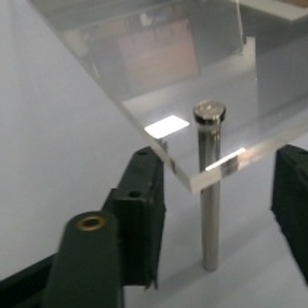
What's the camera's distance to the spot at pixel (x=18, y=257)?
about 12.5 centimetres

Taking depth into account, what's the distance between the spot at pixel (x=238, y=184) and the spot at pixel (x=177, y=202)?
about 2.9 centimetres

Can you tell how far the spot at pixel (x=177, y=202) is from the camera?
about 13.3 centimetres

